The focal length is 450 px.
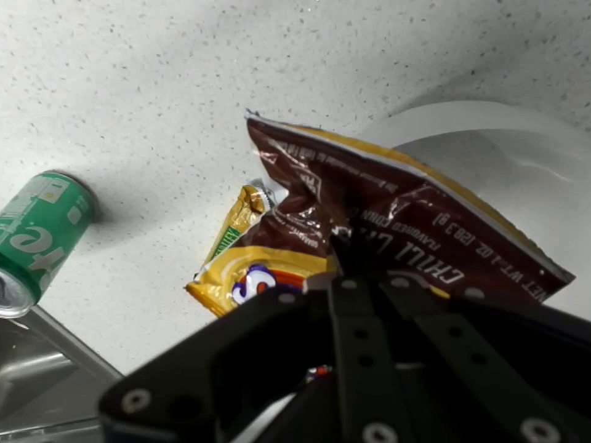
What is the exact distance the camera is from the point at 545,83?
0.924ft

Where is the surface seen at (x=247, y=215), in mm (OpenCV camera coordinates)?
(-36, -4, 329)

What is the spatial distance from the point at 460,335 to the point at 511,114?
19.9 cm

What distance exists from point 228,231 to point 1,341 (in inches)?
21.97

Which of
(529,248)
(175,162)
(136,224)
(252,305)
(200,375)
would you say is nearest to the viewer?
(200,375)

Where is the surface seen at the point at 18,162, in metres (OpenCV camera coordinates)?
(-0.224, -0.048, 0.352)

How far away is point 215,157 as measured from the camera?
331 millimetres

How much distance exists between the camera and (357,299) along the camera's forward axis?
0.396 feet

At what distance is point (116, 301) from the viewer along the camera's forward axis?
1.441 ft

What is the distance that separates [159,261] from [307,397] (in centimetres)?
33.6

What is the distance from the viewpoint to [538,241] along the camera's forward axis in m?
0.329

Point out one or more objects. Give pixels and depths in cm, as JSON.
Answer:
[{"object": "chip packet", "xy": [412, 208], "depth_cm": 15.4}]

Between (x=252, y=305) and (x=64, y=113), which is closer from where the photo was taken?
(x=252, y=305)

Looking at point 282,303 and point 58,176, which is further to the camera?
point 58,176

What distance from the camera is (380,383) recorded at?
8.3 centimetres

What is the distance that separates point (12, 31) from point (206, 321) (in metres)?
0.295

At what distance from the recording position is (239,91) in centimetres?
29.7

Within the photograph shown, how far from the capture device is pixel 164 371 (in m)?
0.092
